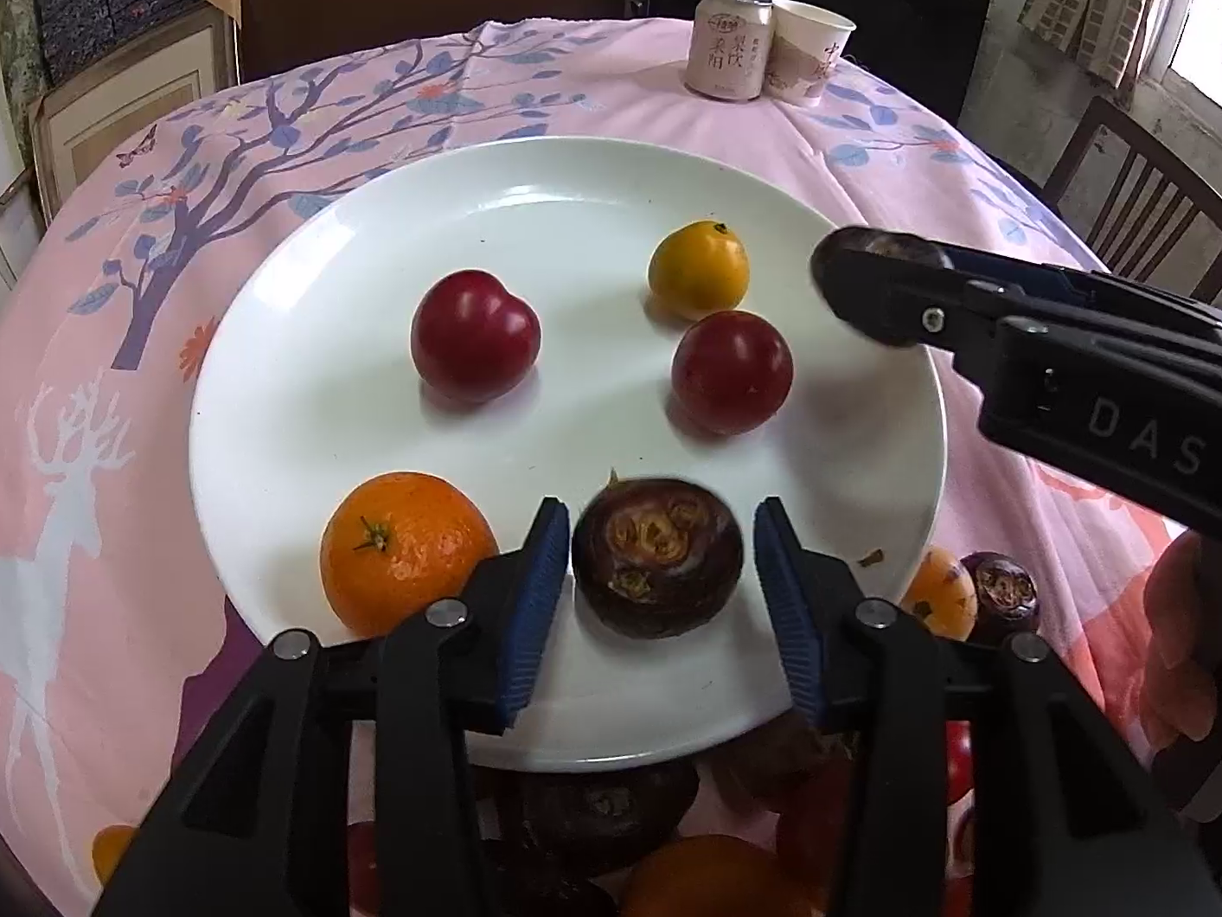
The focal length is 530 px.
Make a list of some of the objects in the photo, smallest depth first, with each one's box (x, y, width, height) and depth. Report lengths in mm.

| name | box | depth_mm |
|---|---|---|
| white plate | [189, 138, 756, 632] | 160 |
| small yellow citrus fruit | [648, 220, 102, 100] | 185 |

